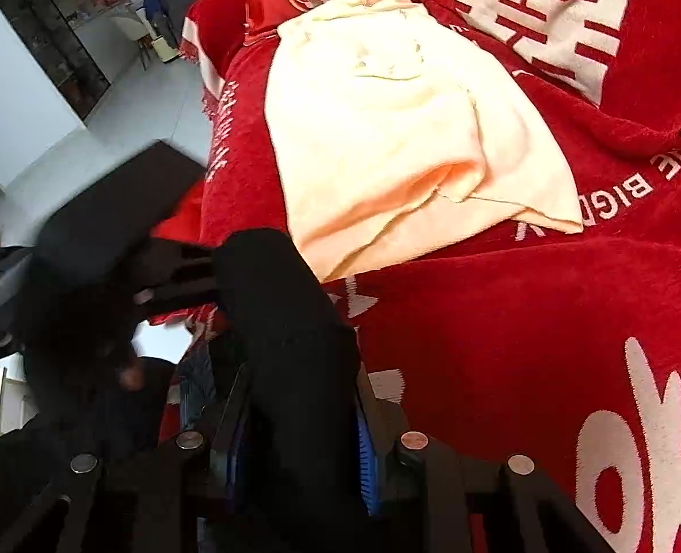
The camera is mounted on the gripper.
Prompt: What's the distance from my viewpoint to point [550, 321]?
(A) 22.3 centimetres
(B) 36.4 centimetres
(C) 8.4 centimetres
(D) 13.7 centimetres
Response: A

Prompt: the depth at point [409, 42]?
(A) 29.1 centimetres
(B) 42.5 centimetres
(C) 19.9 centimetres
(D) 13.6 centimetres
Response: B

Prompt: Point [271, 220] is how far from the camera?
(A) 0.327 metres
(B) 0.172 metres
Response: A

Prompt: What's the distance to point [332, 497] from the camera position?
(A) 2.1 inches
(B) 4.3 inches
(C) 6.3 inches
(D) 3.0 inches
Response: D

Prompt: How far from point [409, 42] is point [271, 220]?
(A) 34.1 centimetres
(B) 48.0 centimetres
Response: A

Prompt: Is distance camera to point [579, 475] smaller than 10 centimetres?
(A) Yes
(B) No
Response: B

